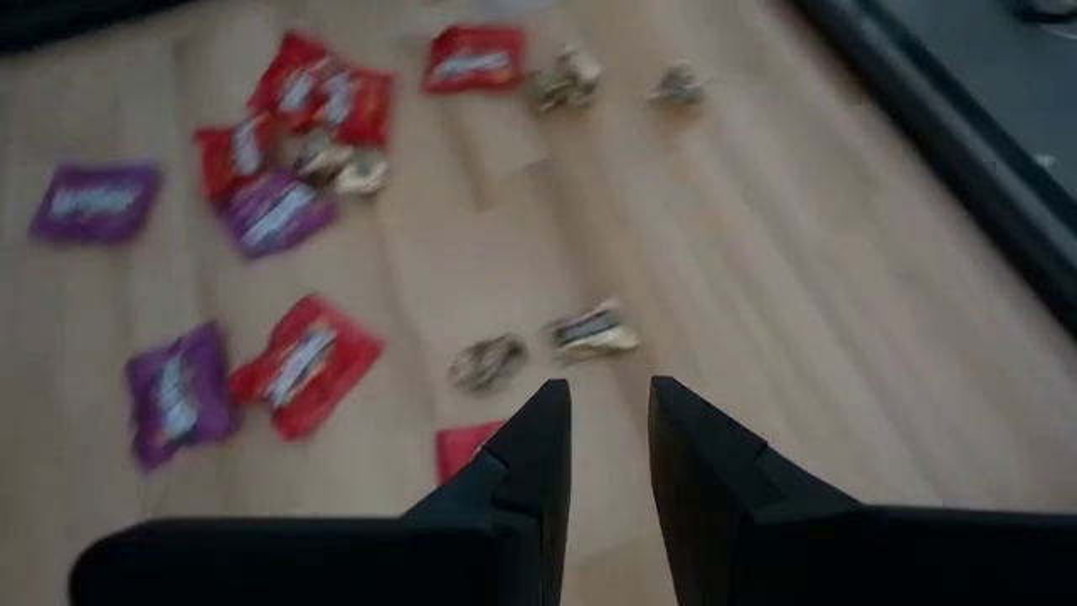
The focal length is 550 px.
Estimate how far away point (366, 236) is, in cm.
39.8
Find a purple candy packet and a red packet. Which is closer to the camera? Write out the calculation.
Purple candy packet: pixel (275, 212), depth ~ 39.4 cm
Red packet: pixel (320, 354), depth ~ 35.3 cm
Compare the depths: 35.3 < 39.4
Answer: red packet
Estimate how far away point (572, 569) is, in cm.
30.2
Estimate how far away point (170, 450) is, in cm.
34.0
